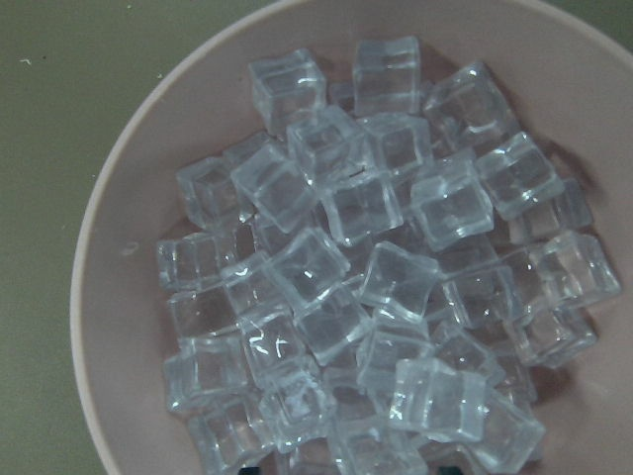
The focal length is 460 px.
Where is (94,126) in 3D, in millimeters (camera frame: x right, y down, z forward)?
(-125, -64, 259)

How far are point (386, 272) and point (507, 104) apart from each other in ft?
0.253

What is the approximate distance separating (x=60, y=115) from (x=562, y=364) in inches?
11.15

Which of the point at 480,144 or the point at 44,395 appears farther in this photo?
the point at 44,395

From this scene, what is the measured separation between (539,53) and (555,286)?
0.278 feet

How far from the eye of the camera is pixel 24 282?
0.818 ft

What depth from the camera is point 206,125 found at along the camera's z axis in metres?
0.171

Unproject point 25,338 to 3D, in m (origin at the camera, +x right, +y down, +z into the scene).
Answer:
(-0.156, 0.053, 0.245)

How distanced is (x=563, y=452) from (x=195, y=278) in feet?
0.499

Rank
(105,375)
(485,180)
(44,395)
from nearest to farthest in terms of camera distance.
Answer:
1. (105,375)
2. (485,180)
3. (44,395)

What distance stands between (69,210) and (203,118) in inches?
5.13

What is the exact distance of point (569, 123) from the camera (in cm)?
16.5

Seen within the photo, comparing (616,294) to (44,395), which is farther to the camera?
(44,395)

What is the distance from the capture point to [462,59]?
0.168 m

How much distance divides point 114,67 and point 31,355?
0.541 feet

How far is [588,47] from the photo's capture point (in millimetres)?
140

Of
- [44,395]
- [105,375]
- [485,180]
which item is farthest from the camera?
[44,395]

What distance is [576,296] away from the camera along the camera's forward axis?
0.571ft

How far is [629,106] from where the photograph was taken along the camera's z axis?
144mm

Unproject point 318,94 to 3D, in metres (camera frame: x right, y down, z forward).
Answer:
(0.001, -0.054, 0.170)

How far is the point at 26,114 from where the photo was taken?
26.4cm

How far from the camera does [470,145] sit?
0.556 feet

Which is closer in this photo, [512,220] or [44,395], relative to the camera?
[512,220]
